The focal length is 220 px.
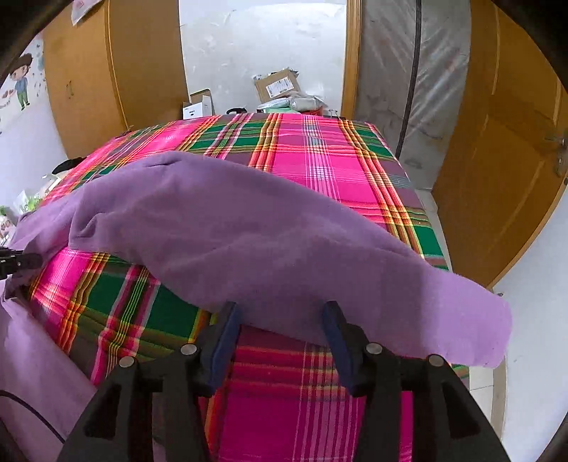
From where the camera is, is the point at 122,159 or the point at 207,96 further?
the point at 207,96

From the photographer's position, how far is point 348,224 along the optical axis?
6.17 inches

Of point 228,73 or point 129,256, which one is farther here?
point 228,73

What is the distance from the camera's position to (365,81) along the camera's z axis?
98.3cm

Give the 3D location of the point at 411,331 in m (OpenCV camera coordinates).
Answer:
(0.081, 0.051, 0.111)

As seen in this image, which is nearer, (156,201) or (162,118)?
(156,201)

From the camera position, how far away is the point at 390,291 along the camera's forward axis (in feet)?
0.403

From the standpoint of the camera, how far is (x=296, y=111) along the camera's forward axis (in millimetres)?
830

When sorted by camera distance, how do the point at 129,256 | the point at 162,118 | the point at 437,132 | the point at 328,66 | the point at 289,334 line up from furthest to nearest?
the point at 437,132 → the point at 162,118 → the point at 328,66 → the point at 129,256 → the point at 289,334

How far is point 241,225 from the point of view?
163mm

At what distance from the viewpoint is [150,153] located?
1.020 ft

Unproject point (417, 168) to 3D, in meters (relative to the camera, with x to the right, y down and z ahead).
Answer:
(1.021, -0.614, 1.327)

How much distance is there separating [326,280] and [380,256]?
40 mm

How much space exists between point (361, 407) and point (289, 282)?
8.5cm

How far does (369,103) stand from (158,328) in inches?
60.30

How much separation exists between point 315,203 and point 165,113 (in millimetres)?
1259

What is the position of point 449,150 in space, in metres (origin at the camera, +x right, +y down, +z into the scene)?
(1.197, -0.706, 1.090)

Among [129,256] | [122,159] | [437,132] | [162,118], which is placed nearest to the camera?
[129,256]

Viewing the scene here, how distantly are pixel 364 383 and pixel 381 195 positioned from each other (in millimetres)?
197

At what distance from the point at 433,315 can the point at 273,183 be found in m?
0.162

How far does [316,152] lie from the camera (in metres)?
0.272

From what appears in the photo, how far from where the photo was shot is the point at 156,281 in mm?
144

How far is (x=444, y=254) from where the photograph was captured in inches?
40.10
